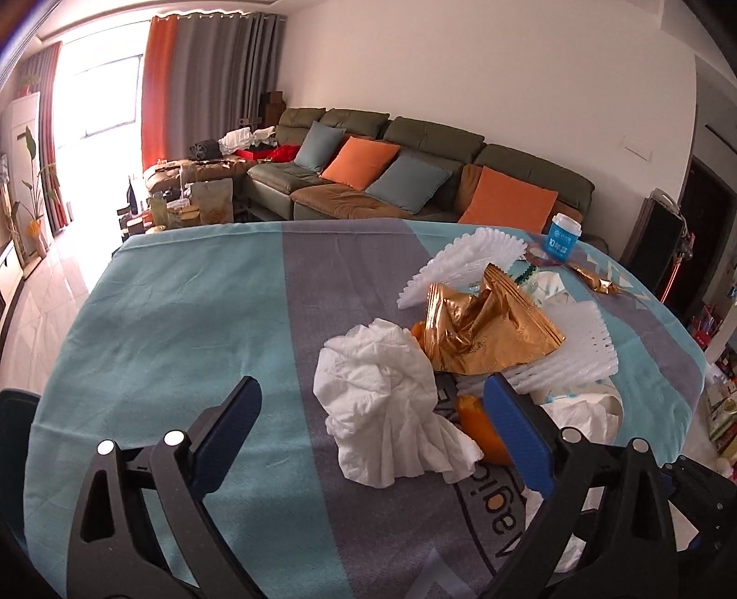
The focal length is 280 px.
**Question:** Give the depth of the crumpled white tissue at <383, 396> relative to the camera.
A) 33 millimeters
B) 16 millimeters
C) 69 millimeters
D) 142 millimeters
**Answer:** D

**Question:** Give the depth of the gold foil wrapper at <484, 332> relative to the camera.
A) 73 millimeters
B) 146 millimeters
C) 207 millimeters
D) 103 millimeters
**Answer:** C

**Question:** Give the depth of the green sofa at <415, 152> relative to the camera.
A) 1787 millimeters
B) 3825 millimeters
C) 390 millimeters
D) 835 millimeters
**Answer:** A

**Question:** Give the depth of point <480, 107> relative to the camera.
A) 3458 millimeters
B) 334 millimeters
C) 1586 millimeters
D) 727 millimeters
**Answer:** C

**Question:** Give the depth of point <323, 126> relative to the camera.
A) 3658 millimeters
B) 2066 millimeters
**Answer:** B

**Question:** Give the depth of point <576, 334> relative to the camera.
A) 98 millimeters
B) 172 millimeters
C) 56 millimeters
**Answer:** B

